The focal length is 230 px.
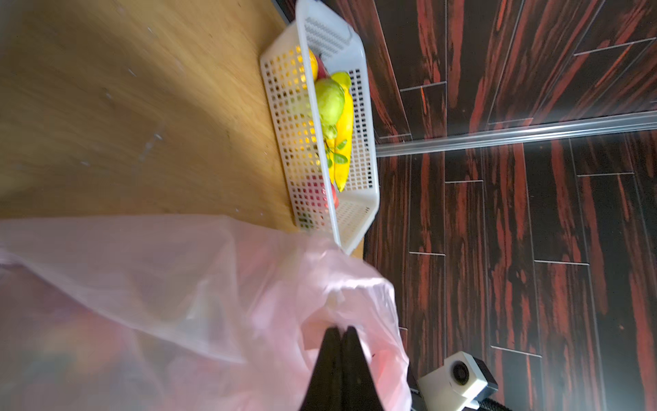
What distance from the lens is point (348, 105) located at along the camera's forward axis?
451 millimetres

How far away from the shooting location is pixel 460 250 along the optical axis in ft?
2.340

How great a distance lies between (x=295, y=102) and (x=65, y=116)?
0.729 feet

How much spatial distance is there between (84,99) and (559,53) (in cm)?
71.1

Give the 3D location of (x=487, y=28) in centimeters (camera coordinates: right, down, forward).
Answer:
(26.6, -30.4, 41.4)

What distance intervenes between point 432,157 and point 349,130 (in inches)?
17.85

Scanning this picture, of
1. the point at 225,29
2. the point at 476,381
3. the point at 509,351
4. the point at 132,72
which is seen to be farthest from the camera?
the point at 509,351

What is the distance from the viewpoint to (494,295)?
2.148 feet

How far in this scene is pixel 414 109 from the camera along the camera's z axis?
65.7cm

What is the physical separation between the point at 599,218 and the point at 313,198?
0.756 metres

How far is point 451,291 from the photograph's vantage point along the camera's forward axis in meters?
0.700

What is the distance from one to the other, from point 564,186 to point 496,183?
0.159m

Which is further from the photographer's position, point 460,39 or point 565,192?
point 565,192

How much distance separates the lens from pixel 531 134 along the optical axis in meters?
0.688

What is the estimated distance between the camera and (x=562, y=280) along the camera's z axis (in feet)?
1.977

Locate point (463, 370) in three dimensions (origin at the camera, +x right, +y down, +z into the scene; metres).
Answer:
(0.139, 0.169, 0.259)

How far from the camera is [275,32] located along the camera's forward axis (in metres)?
0.388

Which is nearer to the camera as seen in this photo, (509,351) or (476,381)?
(476,381)

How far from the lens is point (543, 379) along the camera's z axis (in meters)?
0.579

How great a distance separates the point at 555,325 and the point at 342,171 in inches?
25.90

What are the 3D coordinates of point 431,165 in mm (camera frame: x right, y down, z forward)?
(323, -143, 808)

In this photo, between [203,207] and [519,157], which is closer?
[203,207]

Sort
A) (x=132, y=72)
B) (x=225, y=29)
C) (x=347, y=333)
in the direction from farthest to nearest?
(x=225, y=29) → (x=132, y=72) → (x=347, y=333)
